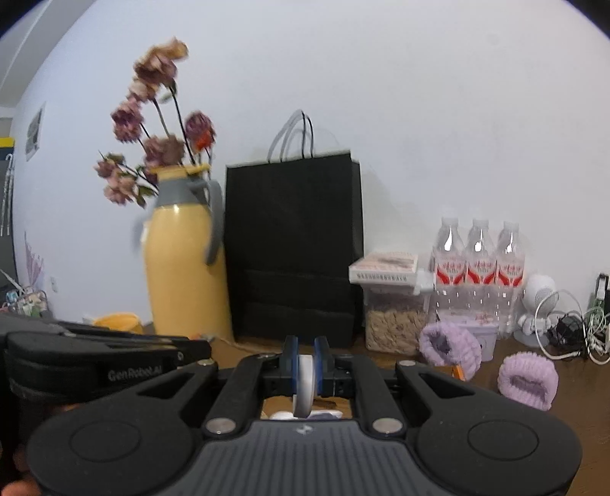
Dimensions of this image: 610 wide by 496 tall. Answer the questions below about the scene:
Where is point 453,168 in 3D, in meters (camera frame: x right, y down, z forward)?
(0.280, -0.202, 0.456)

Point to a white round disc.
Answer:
(305, 385)

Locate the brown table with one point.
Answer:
(595,401)

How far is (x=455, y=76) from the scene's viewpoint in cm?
40.5

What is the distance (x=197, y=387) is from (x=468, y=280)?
49.2 centimetres

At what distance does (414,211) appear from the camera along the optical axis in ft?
1.646

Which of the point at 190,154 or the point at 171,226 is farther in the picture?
the point at 190,154

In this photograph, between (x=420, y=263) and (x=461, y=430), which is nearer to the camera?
(x=461, y=430)

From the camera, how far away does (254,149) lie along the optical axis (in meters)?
0.582

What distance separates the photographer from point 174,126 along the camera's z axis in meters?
0.640

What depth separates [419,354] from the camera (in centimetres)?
42.0

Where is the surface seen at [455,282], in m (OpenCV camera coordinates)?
(0.264, 0.012, 0.452)

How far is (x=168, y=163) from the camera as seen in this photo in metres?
0.439

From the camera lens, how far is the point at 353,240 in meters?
0.437

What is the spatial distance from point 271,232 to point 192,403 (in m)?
0.446

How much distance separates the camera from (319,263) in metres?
0.466

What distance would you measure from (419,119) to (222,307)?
500mm

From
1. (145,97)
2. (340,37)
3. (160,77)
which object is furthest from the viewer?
(340,37)

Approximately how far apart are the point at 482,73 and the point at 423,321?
515 mm
